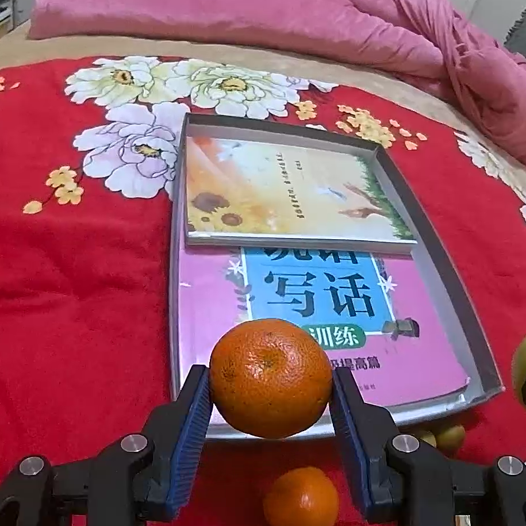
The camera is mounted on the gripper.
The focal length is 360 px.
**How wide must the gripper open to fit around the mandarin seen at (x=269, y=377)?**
4 centimeters.

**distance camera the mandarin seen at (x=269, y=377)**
10 centimeters.

